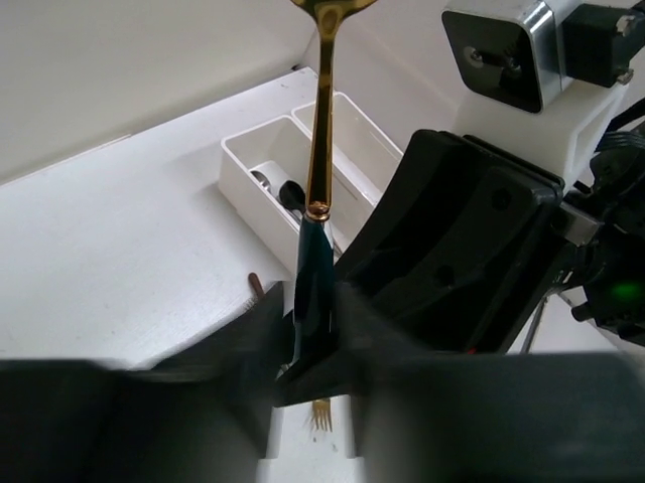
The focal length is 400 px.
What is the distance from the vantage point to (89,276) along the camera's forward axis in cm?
46.3

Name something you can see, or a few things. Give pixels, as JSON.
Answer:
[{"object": "green-handled gold spoon", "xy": [320, 131]}]

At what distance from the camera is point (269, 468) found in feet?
1.456

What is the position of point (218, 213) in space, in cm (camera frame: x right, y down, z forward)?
(-15.8, -4.9, 58.1)

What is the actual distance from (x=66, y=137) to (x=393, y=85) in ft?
1.895

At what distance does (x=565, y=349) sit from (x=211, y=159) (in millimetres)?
735

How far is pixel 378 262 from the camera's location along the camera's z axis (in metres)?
0.164

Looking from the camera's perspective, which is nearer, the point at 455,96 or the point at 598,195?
the point at 598,195

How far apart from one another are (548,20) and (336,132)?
2.107ft

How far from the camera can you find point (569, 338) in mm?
769

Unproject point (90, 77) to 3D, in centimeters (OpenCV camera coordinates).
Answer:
(-27.9, -20.1, 46.2)

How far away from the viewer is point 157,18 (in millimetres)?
472

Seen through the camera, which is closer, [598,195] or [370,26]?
[598,195]

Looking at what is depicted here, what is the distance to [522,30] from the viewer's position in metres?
0.123

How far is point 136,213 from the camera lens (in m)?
0.528

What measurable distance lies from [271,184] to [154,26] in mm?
267

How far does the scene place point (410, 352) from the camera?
80 mm

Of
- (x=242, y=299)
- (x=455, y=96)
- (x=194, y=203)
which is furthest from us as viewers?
(x=455, y=96)
